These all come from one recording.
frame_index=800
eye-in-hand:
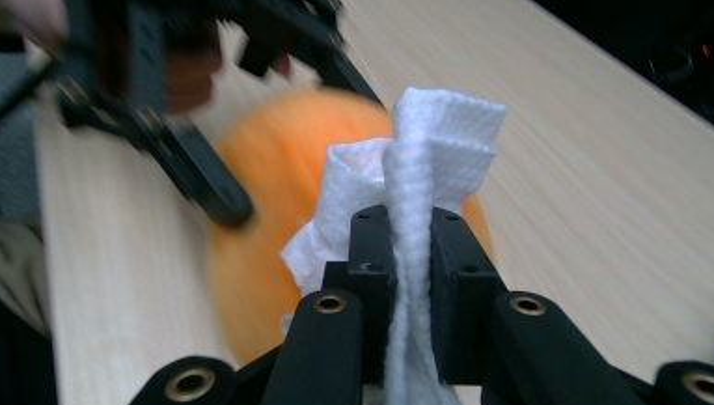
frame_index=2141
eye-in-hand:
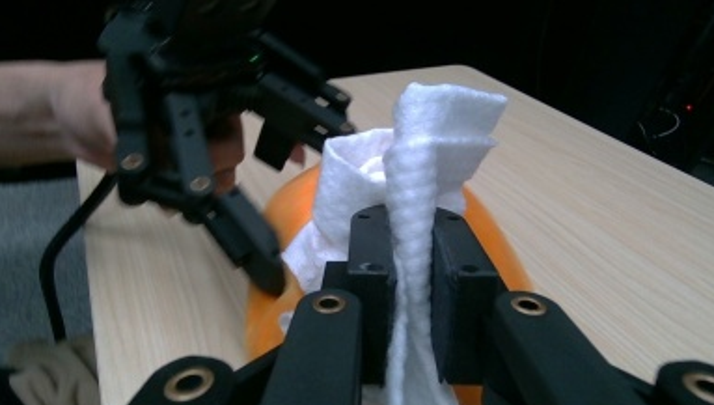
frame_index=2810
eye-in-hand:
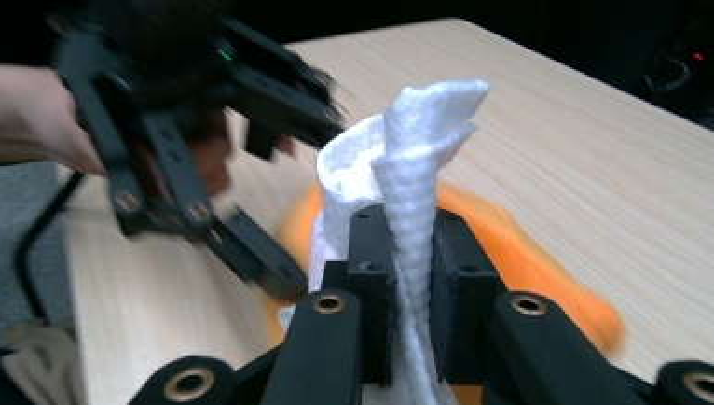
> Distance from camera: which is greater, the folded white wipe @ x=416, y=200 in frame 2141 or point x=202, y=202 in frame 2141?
point x=202, y=202 in frame 2141
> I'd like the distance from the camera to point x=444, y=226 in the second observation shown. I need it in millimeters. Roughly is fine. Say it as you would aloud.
ninety millimetres
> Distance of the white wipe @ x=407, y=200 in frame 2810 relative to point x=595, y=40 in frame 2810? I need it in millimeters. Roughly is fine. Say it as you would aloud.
one thousand seven hundred twenty millimetres
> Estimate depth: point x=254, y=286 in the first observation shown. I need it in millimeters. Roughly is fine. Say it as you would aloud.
one hundred twenty-seven millimetres
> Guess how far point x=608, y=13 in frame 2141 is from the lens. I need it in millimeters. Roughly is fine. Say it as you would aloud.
one thousand three hundred ninety-four millimetres
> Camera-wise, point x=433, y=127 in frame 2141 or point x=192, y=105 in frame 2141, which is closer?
point x=433, y=127 in frame 2141
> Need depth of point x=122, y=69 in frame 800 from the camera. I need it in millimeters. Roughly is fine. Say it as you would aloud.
one hundred fifty-seven millimetres
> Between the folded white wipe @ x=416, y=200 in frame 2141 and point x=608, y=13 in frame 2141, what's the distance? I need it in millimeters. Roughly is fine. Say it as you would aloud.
one thousand six hundred ninety-five millimetres
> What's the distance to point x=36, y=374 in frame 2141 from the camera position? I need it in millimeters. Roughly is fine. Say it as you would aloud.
three hundred twelve millimetres
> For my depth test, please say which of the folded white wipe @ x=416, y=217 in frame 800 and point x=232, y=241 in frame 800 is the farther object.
point x=232, y=241 in frame 800
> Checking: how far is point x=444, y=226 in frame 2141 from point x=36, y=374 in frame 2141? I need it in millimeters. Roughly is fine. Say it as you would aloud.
three hundred seventy millimetres
